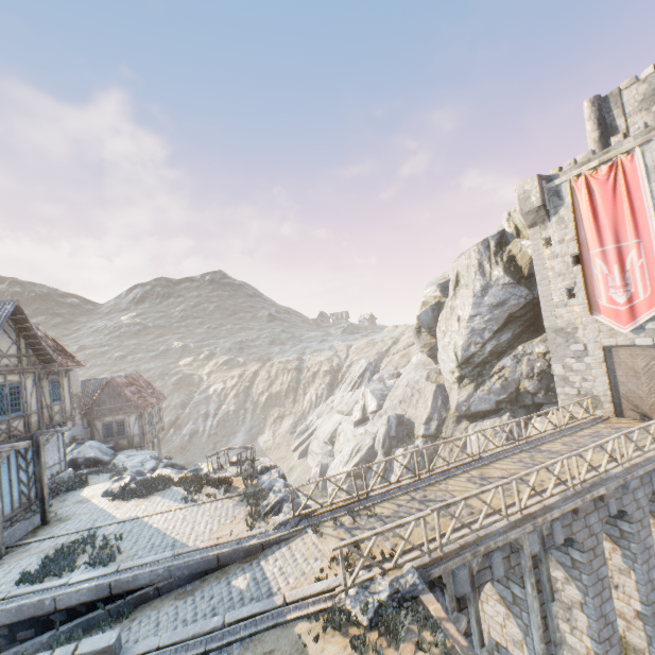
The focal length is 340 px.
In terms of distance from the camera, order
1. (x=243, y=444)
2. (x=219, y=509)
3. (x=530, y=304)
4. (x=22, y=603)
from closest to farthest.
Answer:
(x=22, y=603)
(x=219, y=509)
(x=530, y=304)
(x=243, y=444)

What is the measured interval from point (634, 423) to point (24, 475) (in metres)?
29.3

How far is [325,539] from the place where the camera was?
10.9 meters

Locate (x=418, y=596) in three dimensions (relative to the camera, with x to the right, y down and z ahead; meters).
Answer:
(2.18, 6.41, 8.14)

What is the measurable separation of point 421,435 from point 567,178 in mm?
22235

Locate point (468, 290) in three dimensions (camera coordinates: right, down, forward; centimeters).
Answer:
(1158, -302, 2794)

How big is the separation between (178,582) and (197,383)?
201ft

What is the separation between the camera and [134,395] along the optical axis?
2861cm

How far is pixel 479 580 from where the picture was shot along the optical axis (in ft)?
32.6

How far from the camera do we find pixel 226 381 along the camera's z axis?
68011 mm

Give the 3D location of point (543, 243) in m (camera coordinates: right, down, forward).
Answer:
(13.54, -5.25, 21.43)

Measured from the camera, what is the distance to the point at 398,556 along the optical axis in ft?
29.1

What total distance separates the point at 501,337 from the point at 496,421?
6455 mm

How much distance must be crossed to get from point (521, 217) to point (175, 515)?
25.5 m

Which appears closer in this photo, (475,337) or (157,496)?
(157,496)

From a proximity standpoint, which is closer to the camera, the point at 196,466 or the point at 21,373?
the point at 21,373

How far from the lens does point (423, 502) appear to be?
40.6ft

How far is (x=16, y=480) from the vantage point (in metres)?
14.4

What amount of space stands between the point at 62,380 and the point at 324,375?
46180 millimetres

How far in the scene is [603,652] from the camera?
1162 cm

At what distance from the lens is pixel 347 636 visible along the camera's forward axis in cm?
732

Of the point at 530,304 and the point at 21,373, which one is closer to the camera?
the point at 21,373

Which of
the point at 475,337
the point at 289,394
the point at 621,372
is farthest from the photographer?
the point at 289,394
